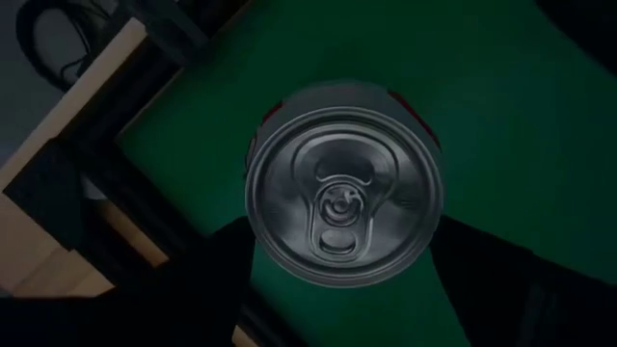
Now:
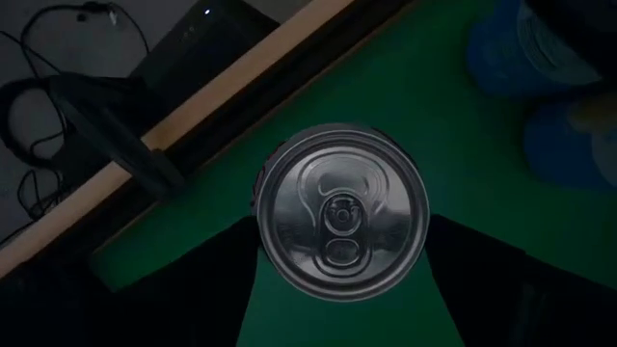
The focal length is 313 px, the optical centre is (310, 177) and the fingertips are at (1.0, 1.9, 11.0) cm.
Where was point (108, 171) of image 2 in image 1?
[128, 30]
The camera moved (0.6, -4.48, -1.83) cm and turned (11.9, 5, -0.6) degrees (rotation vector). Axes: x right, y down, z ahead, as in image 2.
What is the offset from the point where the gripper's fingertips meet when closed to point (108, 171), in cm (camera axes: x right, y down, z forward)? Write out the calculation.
Match in image 1: (128, 30)
Lens distortion: small
With the camera's turn undone = (128, 30) rotated by (-11.9, -5, 0.6) degrees = (106, 96)
Disparity in y = 96 - 171 = -75 px
Pixels from centre = 96 - 177 = -81 px
Depth = (focal length * move down - pixels from centre * move ahead) / disparity = (313 * (-4.48) - (-81) * (-1.83)) / (-75) = (-1402.24 - 148.23) / (-75) = -1550.47 / (-75) = 20.7 cm
Right of the camera = (x - centre x) * depth / focal length = (108 - 310) * 20.7 / 313 = -13.4 cm
Down from the camera = (y - centre y) * depth / focal length = (171 - 177) * 20.7 / 313 = -0.4 cm
Offset = (right, down, depth) - fingertips = (-13.4, -0.4, 20.7) - (1.0, 1.9, 11.0) = (-14.4, -2.3, 9.7) cm
Between the fingers? no
